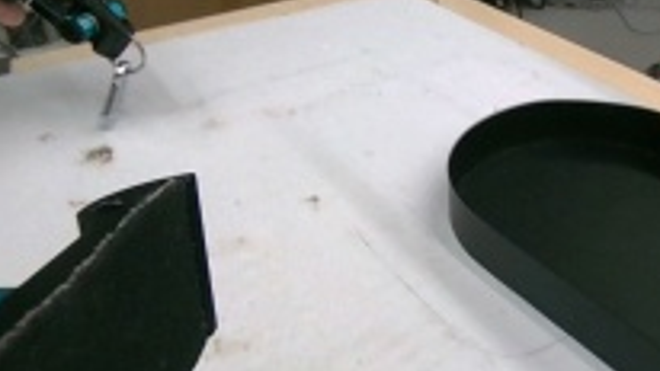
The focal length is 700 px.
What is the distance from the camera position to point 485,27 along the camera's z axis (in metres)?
0.674

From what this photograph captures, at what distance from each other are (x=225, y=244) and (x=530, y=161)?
186 mm

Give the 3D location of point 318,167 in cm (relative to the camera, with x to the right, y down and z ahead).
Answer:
(-0.5, -1.1, 44.2)

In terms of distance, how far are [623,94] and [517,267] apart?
23.7 centimetres

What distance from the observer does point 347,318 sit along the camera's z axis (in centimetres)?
32.7

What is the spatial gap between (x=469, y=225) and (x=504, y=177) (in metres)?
0.078

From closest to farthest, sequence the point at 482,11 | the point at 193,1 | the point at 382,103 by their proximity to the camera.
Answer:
1. the point at 382,103
2. the point at 482,11
3. the point at 193,1

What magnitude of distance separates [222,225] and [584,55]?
1.234ft

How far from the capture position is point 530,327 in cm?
30.5

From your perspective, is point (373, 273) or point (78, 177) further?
point (78, 177)

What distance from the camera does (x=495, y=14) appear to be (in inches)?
27.79

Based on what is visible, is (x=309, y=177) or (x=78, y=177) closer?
(x=309, y=177)

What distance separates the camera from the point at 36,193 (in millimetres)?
452

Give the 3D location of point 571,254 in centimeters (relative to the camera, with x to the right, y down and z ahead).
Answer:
(12.3, 3.5, 34.1)

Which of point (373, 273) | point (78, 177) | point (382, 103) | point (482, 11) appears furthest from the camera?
point (482, 11)

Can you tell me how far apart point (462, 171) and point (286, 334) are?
14.8 centimetres

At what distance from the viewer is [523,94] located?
19.60 inches

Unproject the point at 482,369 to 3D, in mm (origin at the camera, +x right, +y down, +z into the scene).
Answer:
(65, 78, 290)

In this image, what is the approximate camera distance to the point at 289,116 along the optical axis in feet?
1.655

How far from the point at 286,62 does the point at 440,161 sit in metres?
0.203

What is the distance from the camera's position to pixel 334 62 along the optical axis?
578 mm

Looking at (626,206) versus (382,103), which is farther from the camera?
(382,103)

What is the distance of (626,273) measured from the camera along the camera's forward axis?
0.325 m
